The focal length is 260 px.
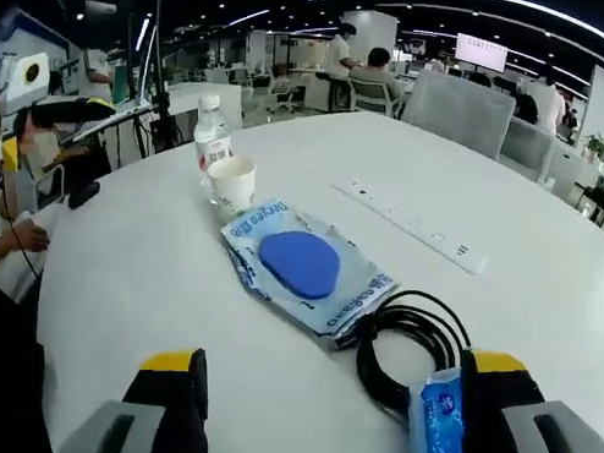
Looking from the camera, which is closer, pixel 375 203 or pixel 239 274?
pixel 239 274

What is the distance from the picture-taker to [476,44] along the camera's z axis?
202.2cm

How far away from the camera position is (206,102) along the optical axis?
337mm

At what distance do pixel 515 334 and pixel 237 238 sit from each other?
1.255 ft

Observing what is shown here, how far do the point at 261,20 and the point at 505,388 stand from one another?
268.67 inches

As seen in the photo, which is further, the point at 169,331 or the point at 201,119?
the point at 201,119

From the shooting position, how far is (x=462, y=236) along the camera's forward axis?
0.368 m

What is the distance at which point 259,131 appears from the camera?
760 millimetres

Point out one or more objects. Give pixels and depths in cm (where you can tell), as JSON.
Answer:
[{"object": "white power strip", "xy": [410, 224], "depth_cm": 39.0}, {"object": "clear water bottle", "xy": [206, 135]}, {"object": "paper cup", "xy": [232, 181], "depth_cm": 32.7}, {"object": "black cable coil", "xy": [410, 343]}, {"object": "white table", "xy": [147, 306], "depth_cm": 26.1}, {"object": "blue disc", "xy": [303, 267], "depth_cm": 29.8}]

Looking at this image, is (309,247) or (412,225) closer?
(309,247)

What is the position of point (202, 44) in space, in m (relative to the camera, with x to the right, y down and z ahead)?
(-2.378, -4.128, 4.526)

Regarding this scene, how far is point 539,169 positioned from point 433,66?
2675 millimetres

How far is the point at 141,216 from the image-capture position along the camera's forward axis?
1.336 ft

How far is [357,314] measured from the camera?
24.3 centimetres

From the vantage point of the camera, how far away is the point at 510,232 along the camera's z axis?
1.249 ft

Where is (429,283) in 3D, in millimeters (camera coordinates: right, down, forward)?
(160, 71, 293)

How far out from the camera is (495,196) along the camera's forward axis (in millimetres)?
491

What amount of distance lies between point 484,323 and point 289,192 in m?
0.371
